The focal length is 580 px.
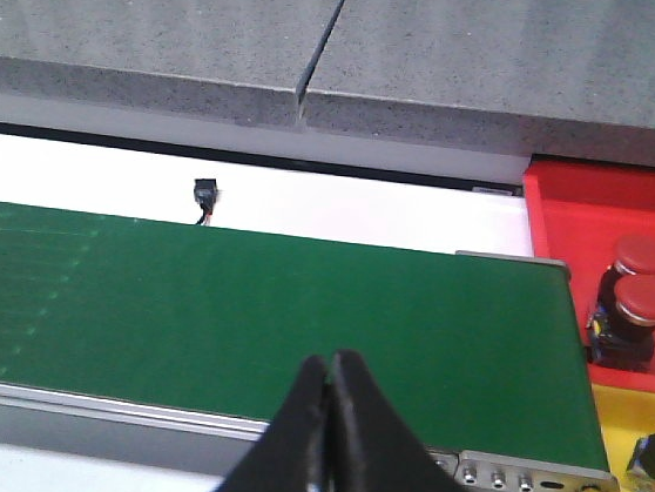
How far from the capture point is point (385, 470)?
73 mm

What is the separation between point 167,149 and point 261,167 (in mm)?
104

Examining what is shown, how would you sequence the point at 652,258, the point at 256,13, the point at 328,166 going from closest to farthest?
1. the point at 652,258
2. the point at 328,166
3. the point at 256,13

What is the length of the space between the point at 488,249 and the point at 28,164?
46.0 cm

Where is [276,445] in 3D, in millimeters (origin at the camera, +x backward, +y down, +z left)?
(-80, 27, 7)

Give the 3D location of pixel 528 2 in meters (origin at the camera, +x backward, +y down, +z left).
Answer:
(-0.699, -0.292, -0.242)

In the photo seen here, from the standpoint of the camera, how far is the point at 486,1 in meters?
0.698

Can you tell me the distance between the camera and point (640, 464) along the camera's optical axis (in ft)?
1.124

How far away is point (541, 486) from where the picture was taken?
301 mm

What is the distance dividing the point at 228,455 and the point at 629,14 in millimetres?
662

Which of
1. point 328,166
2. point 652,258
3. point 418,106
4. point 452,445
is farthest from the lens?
point 328,166

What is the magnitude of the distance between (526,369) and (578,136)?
0.848 feet

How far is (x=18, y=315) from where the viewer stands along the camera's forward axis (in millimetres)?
361

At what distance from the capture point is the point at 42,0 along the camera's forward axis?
2.157 ft

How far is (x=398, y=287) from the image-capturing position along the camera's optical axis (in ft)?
1.261

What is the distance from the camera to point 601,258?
0.505 m

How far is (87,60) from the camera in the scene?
21.76 inches

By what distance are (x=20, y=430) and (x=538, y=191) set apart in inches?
17.54

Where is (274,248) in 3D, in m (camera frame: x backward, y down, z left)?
(-0.408, 0.002, 0.038)

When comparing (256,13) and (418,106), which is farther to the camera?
(256,13)

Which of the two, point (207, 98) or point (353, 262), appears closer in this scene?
point (353, 262)

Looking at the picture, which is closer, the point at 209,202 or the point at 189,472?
the point at 189,472

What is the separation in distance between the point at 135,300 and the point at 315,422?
310 mm
